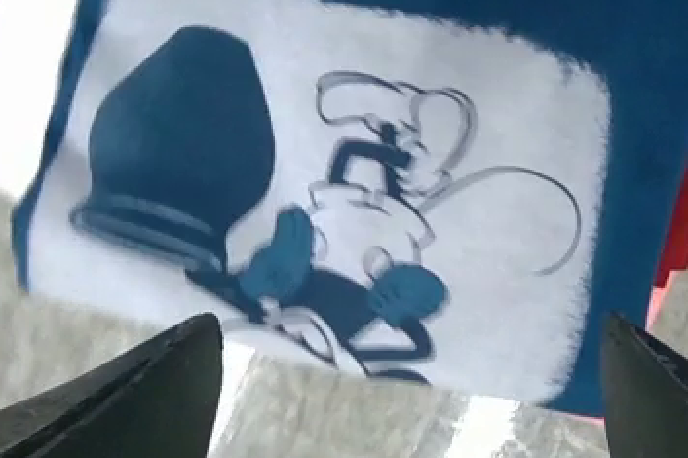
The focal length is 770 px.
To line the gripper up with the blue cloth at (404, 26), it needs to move 0.6 cm to the left.
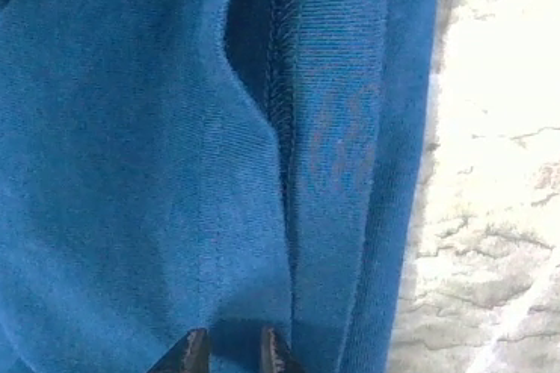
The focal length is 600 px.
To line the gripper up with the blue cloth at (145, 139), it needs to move 2.1 cm to the left.
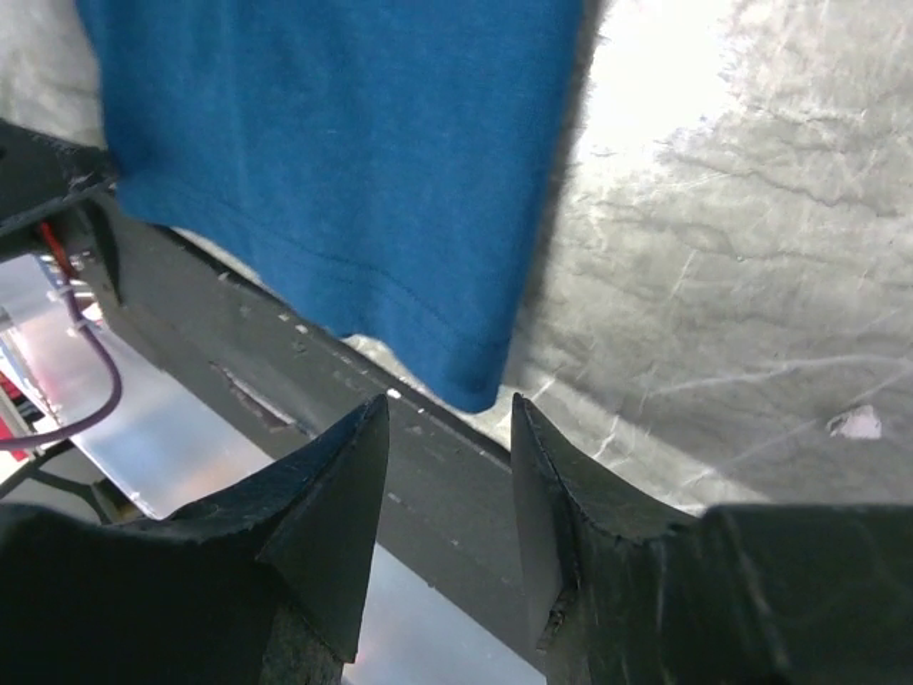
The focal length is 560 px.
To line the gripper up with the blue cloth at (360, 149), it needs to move 2.4 cm to the left.
